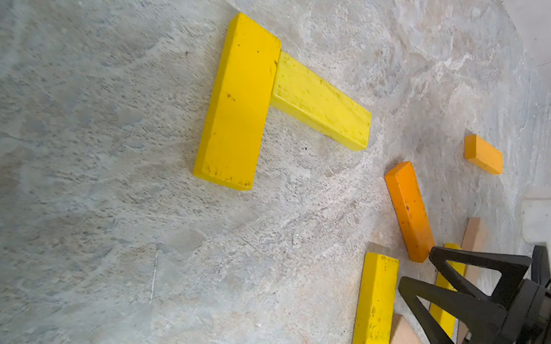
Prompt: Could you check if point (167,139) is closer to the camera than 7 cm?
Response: no

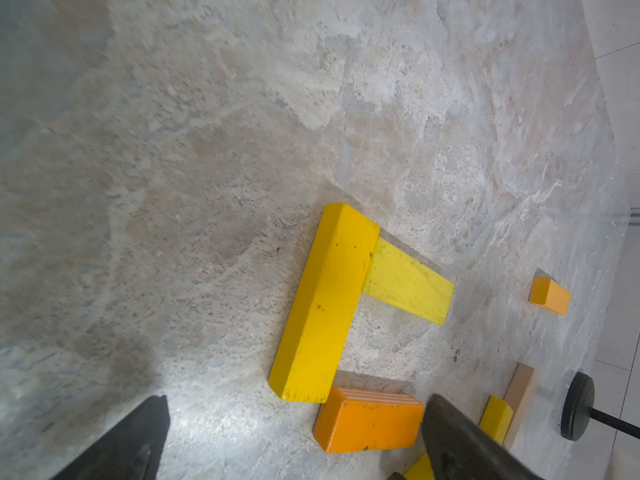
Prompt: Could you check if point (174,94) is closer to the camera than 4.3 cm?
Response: no

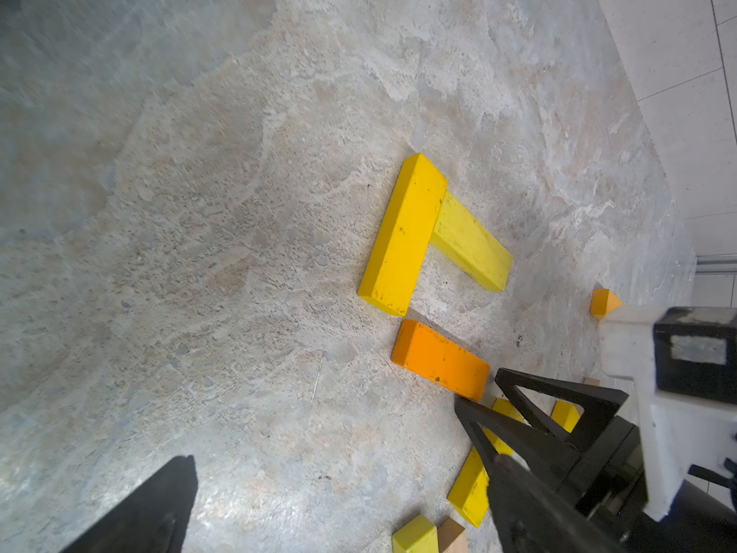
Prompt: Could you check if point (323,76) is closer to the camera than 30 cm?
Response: yes

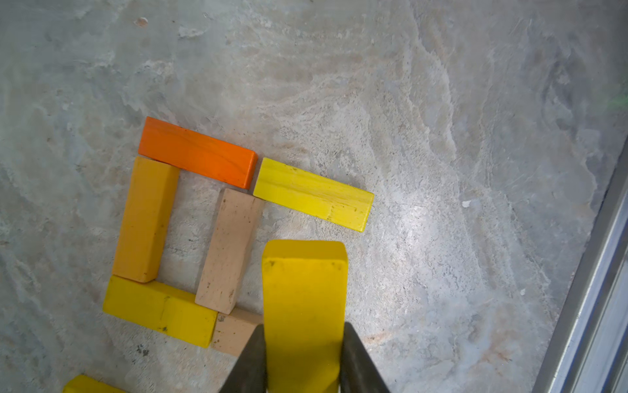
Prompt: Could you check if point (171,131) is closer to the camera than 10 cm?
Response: no

